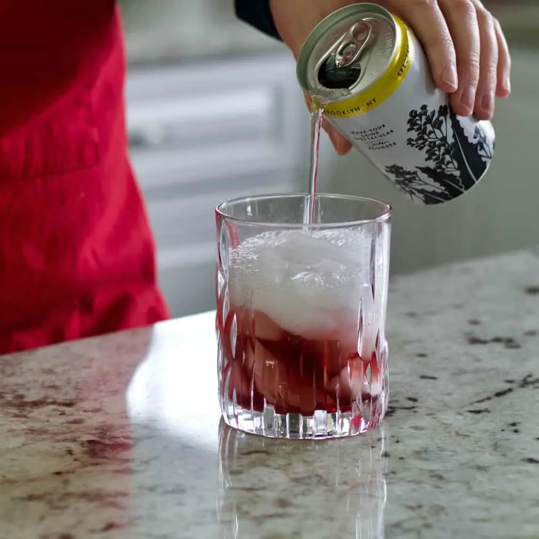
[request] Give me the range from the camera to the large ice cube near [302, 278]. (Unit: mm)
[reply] 669 mm
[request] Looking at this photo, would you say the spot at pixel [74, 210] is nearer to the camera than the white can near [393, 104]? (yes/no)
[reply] no
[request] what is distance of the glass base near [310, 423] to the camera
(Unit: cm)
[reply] 68.2 cm
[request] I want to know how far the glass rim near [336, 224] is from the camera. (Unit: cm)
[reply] 66.7 cm
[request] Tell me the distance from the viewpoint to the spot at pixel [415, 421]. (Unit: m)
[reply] 0.705 m
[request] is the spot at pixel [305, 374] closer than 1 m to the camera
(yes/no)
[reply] yes
